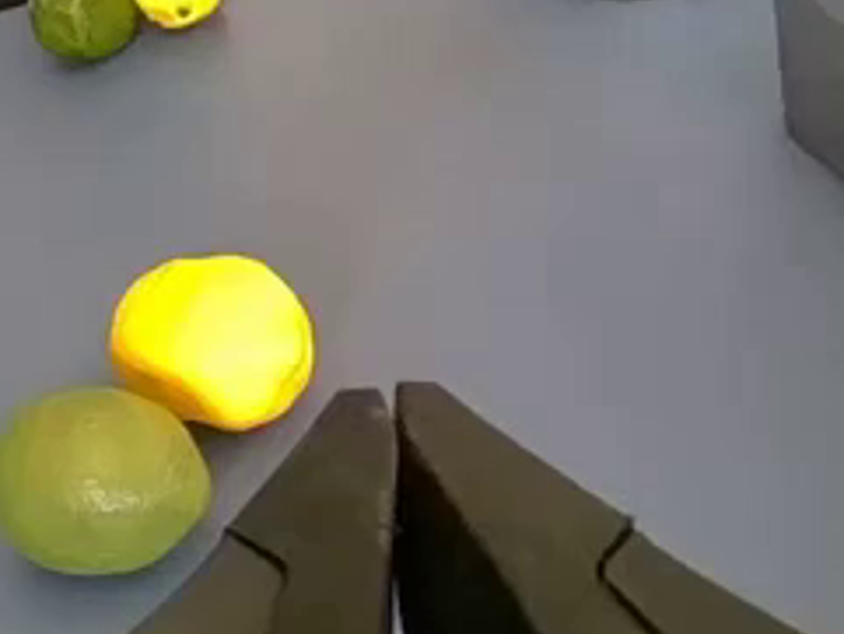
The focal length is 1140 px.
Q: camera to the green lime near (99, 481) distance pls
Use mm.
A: 287
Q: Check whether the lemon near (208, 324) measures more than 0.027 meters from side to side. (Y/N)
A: Y
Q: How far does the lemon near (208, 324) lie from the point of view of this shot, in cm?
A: 31.8
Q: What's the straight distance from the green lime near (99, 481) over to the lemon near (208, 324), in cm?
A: 5.6
